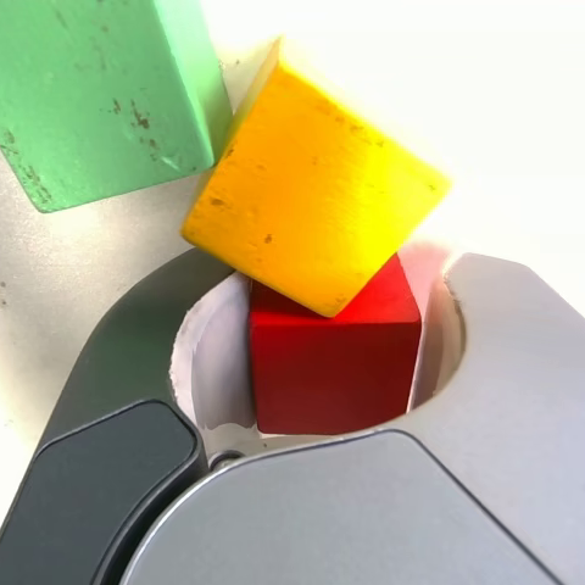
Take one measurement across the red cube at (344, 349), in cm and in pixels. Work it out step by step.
Real size ≈ 4.0 cm
Endpoints: (251, 368), (419, 334)
Apparent size = √((419 - 251)² + (368 - 334)²) = 171 px
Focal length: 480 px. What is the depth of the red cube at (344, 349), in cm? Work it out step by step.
Depth = focal length · real size / apparent size = 480 · 4.0 / 171 = 11.2 cm
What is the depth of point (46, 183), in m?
0.10
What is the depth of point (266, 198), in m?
0.09
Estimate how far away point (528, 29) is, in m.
0.11
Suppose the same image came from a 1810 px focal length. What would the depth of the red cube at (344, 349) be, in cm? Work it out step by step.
Depth = focal length · real size / apparent size = 1810 · 4.0 / 171 = 42.3 cm
